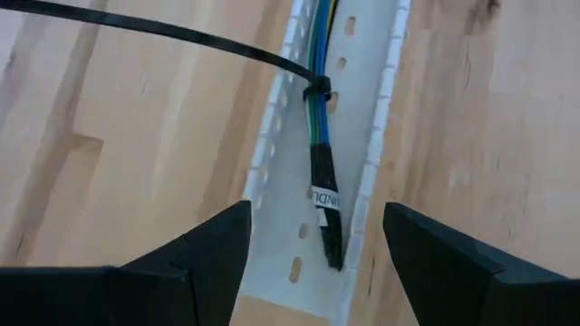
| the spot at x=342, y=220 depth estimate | 0.17 m |
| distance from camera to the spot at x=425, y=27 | 0.18 m |
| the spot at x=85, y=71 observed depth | 0.20 m |
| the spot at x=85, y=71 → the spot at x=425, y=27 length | 0.23 m |
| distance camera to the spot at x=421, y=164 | 0.17 m |
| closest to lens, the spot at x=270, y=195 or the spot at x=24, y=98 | The spot at x=270, y=195 |
